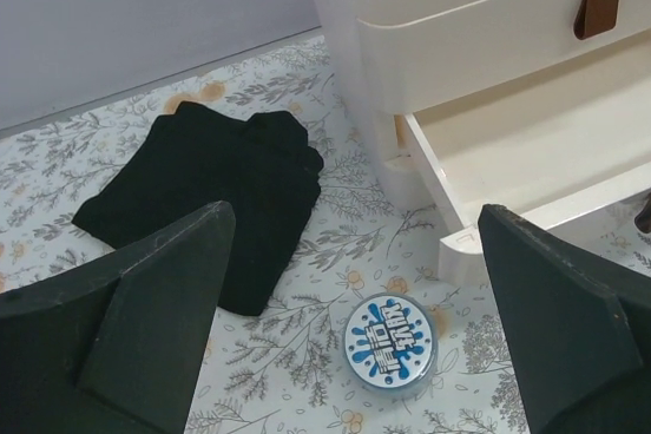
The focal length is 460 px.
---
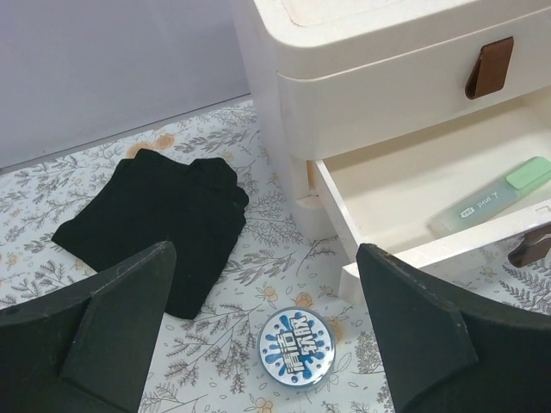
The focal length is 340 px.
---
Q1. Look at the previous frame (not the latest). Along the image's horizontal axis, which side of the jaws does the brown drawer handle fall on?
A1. Right

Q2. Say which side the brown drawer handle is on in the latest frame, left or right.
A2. Right

